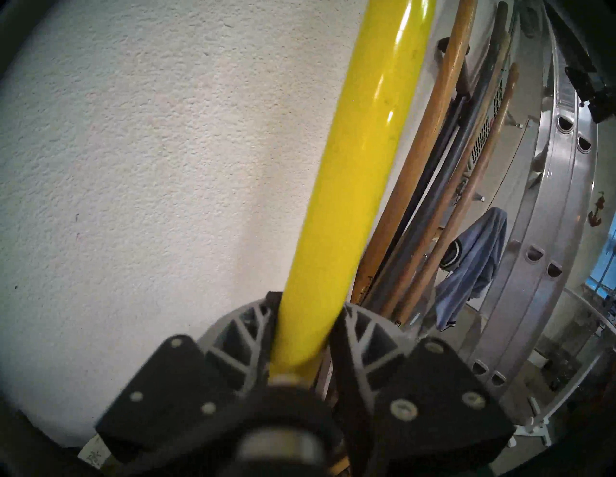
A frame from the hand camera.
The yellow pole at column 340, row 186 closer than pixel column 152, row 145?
yes
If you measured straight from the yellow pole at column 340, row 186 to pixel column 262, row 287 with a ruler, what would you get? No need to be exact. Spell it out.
three hundred fifteen millimetres
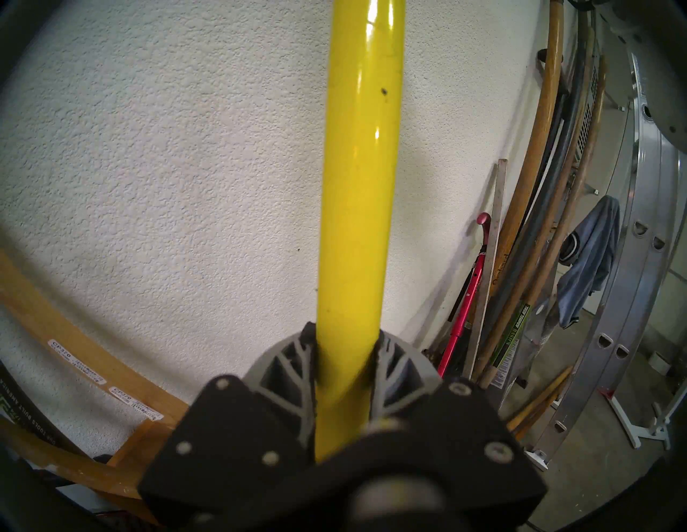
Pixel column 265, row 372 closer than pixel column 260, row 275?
yes
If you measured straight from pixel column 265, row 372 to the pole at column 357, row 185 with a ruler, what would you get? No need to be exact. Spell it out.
seventy-five millimetres
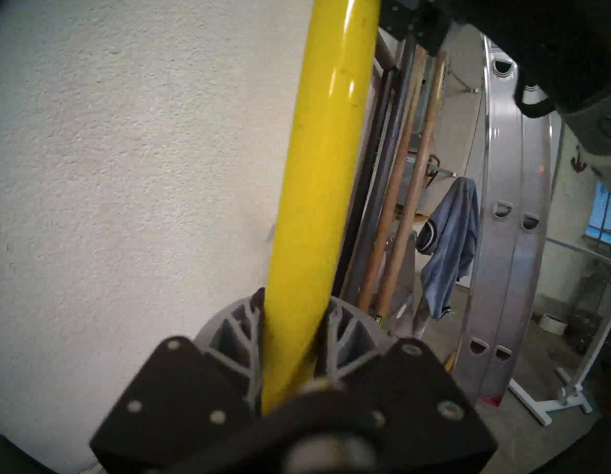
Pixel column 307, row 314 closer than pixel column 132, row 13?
yes
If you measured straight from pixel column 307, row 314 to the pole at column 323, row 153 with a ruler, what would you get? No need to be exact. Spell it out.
sixty-four millimetres
